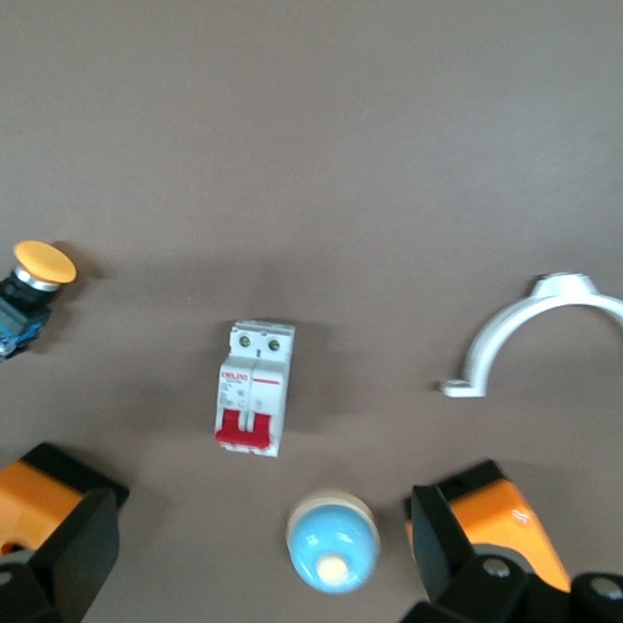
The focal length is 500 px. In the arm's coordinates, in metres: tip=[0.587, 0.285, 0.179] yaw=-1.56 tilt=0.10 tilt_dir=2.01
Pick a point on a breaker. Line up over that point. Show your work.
Breaker: at (257, 386)
Spot straight below the gripper: (304, 358)
Offset right in the picture ≈ -0.022 m
Offset up in the picture ≈ 0.000 m
Picture right, in the arm's axes = (cos(yaw), sin(yaw)) = (cos(-1.56), sin(-1.56)) = (0.011, -1.000)
Picture up, in the arm's axes = (-sin(yaw), cos(yaw)) = (1.000, 0.011)
Move = offset right * picture right + offset up * picture up = -0.022 * (0.011, -1.000) + 0.000 * (1.000, 0.011) = (0.000, 0.022) m
Target = tip + move = (0.587, 0.285) + (0.000, 0.022) = (0.587, 0.307) m
Length of the move = sqrt(0.000^2 + 0.022^2) = 0.022 m
Lined up before moving (within 0.02 m)? 0.022 >= 0.02, so no
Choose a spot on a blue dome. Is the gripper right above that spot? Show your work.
Blue dome: at (334, 539)
Spot straight below the gripper: (304, 358)
Offset right in the picture ≈ 0.021 m
Offset up in the picture ≈ -0.111 m
Picture right, in the arm's axes = (cos(yaw), sin(yaw)) = (cos(-1.56), sin(-1.56)) = (0.011, -1.000)
Picture up, in the arm's axes = (-sin(yaw), cos(yaw)) = (1.000, 0.011)
Move = offset right * picture right + offset up * picture up = 0.021 * (0.011, -1.000) + (-0.111) * (1.000, 0.011) = (-0.111, -0.022) m
Target = tip + move = (0.587, 0.285) + (-0.111, -0.022) = (0.476, 0.263) m
Length of the move = sqrt((-0.111)^2 + (-0.022)^2) = 0.113 m
Lined up (within 0.02 m)? 0.113 >= 0.02, so no
